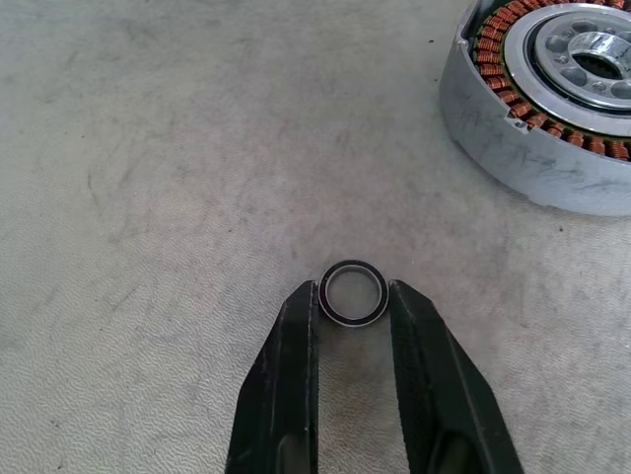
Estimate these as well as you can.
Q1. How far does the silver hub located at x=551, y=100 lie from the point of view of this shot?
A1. 4.4 inches from the camera.

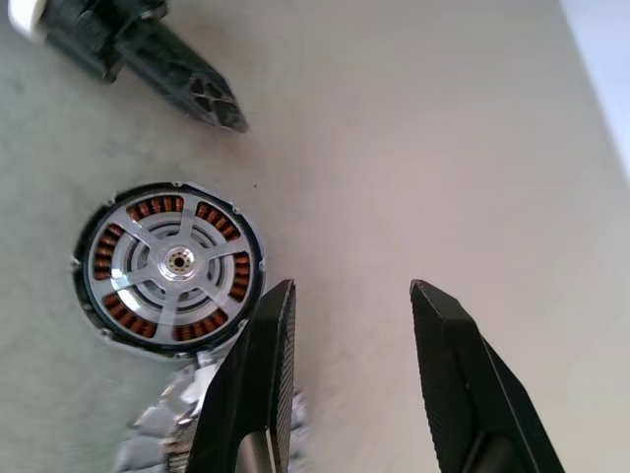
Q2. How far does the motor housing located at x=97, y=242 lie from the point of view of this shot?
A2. 7.4 inches from the camera.

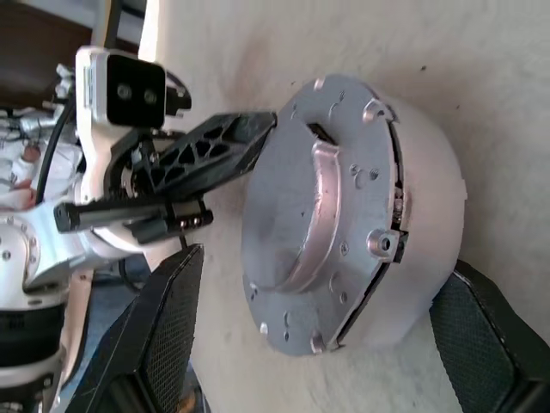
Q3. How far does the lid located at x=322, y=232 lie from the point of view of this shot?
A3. 3.5 inches from the camera.

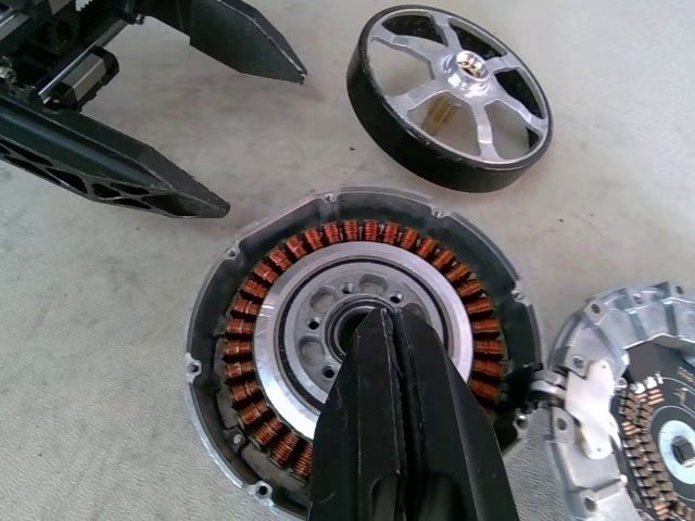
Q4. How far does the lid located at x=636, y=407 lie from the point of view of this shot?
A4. 4.4 inches from the camera.

